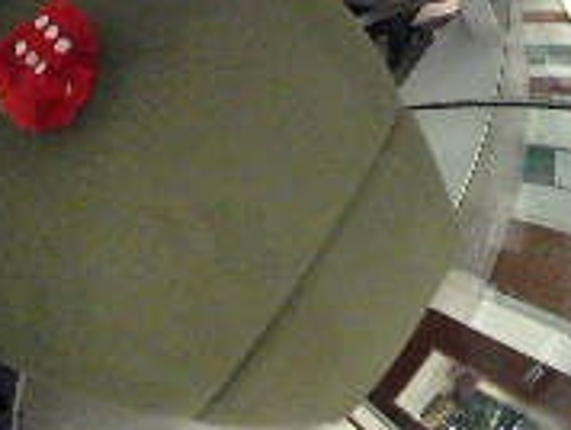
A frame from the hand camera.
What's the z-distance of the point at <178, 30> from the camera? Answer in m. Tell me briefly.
That's 0.210 metres.
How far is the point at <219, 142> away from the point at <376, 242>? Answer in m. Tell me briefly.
About 0.341 metres, straight-line.
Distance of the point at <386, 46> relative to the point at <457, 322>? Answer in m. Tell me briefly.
About 6.140 metres.
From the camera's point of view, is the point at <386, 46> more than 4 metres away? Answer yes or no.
Yes.
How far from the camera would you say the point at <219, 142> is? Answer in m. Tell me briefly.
Its depth is about 0.265 metres.
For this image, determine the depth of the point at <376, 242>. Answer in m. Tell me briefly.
Depth: 0.450 metres.
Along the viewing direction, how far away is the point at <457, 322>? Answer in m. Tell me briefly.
Its depth is about 1.341 metres.
